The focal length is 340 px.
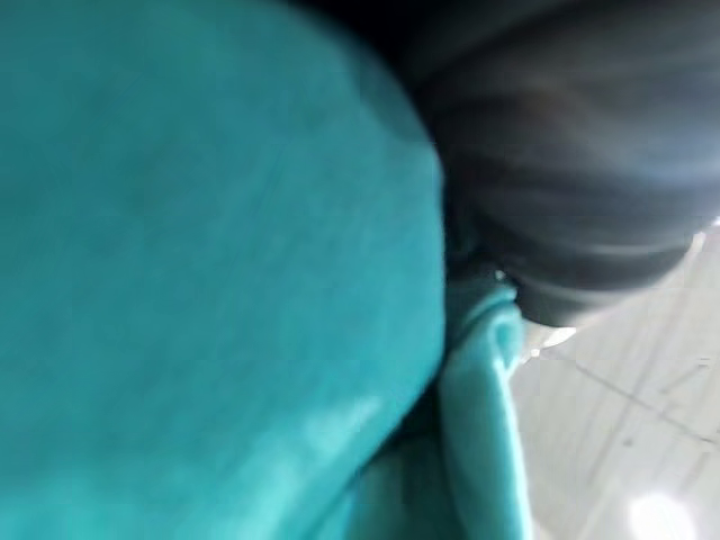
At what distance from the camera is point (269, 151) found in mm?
55

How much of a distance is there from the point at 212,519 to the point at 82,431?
0.071 feet

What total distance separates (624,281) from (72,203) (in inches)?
4.33

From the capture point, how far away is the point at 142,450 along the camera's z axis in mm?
45

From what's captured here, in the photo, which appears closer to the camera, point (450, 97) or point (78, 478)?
point (78, 478)

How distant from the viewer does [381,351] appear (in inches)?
2.54

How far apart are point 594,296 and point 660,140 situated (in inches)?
1.62

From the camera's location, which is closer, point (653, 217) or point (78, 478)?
point (78, 478)

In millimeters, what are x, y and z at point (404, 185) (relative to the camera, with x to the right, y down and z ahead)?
(7, -19, 68)

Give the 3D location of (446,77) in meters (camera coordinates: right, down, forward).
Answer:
(0.014, -0.037, 0.062)

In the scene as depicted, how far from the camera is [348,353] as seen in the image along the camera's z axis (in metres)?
0.061

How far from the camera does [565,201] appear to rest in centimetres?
7.5

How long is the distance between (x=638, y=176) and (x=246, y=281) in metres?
0.076

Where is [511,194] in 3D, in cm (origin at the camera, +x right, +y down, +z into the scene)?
(3.2, -1.9, 7.6)

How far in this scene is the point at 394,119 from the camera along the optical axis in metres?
0.067

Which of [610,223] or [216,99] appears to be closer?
[216,99]

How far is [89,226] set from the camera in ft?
0.145

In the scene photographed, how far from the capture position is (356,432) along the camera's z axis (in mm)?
62

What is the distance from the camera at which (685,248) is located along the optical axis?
8.1 cm

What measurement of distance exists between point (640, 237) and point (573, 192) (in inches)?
0.84

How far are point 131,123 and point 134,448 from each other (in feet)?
0.143
